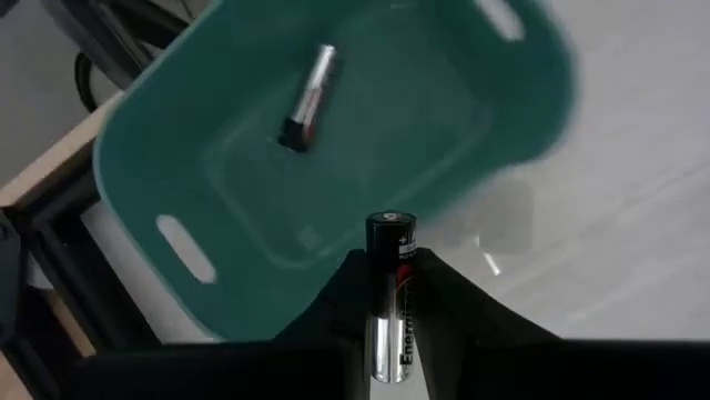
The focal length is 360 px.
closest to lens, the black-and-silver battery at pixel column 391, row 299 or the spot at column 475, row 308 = spot at column 475, row 308
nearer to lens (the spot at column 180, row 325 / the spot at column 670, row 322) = spot at column 670, row 322
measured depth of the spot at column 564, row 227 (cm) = 16.4
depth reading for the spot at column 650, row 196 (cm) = 15.7
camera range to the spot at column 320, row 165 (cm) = 17.7
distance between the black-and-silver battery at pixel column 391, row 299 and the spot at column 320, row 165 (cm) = 9.8
